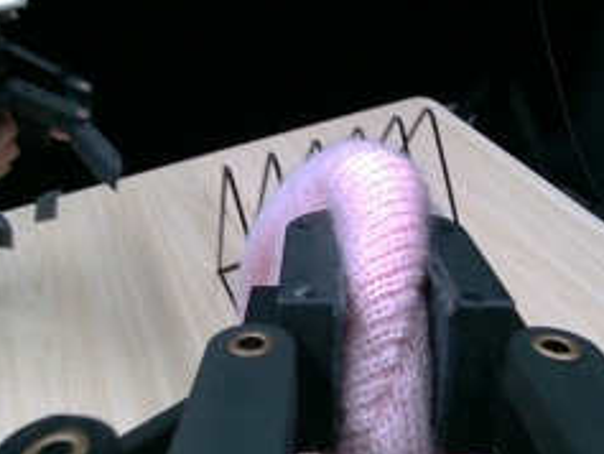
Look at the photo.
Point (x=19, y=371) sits 45 cm from the camera.
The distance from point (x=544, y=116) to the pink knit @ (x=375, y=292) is 174 cm.
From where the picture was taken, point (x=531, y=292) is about 50 cm away.
